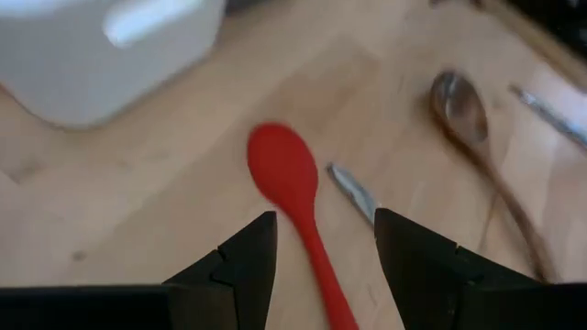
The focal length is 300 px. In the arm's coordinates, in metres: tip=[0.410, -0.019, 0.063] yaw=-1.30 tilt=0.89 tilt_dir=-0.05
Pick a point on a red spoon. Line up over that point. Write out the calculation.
Red spoon: pixel (282, 165)
Going straight down, the gripper lands at: (271, 254)
Gap right in the image: about 0.004 m
Gap up in the image: about 0.056 m
Image right, in the arm's axes = (cos(yaw), sin(yaw)) = (cos(-1.30), sin(-1.30)) = (0.267, -0.964)
Image up, in the arm's axes = (-sin(yaw), cos(yaw)) = (0.964, 0.267)
Move = gap right * image right + gap up * image up = 0.004 * (0.267, -0.964) + 0.056 * (0.964, 0.267) = (0.055, 0.011) m
New position = tip + move = (0.410, -0.019) + (0.055, 0.011) = (0.465, -0.008) m
Length of the move = sqrt(0.055^2 + 0.011^2) = 0.056 m
Already lined up (within 0.02 m)? 0.056 >= 0.02, so no
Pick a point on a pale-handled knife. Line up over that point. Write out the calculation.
Pale-handled knife: pixel (358, 193)
Going straight down, the gripper lands at: (271, 254)
Gap right in the image: about 0.059 m
Gap up in the image: about 0.045 m
Image right, in the arm's axes = (cos(yaw), sin(yaw)) = (cos(-1.30), sin(-1.30)) = (0.267, -0.964)
Image up, in the arm's axes = (-sin(yaw), cos(yaw)) = (0.964, 0.267)
Move = gap right * image right + gap up * image up = 0.059 * (0.267, -0.964) + 0.045 * (0.964, 0.267) = (0.059, -0.045) m
New position = tip + move = (0.410, -0.019) + (0.059, -0.045) = (0.469, -0.064) m
Length of the move = sqrt(0.059^2 + (-0.045)^2) = 0.074 m
Already lined up (within 0.02 m)? 0.074 >= 0.02, so no
